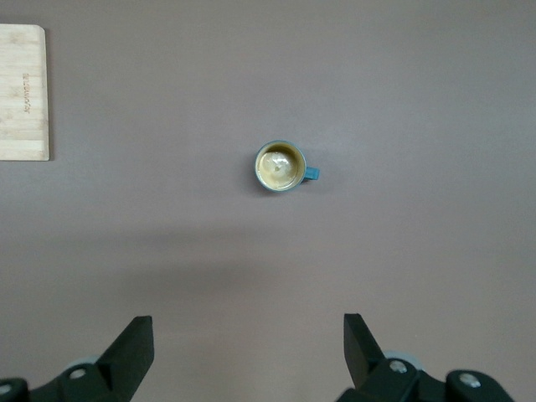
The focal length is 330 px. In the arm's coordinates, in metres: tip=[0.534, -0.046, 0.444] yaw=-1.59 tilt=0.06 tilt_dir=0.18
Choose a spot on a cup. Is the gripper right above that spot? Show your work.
Cup: at (281, 167)
Where the gripper would land: (265, 220)
Offset right in the image ≈ 0.031 m
Offset up in the image ≈ 0.098 m
Image right, in the arm's axes = (cos(yaw), sin(yaw)) = (cos(-1.59), sin(-1.59)) = (-0.019, -1.000)
Image up, in the arm's axes = (-sin(yaw), cos(yaw)) = (1.000, -0.019)
Move = offset right × image right + offset up × image up = 0.031 × (-0.019, -1.000) + 0.098 × (1.000, -0.019) = (0.097, -0.033) m
Goal = tip + move = (0.534, -0.046) + (0.097, -0.033) = (0.631, -0.079) m
Length of the move = √(0.097² + (-0.033)²) = 0.102 m
Lined up (within 0.02 m)? 0.102 ≥ 0.02, so no
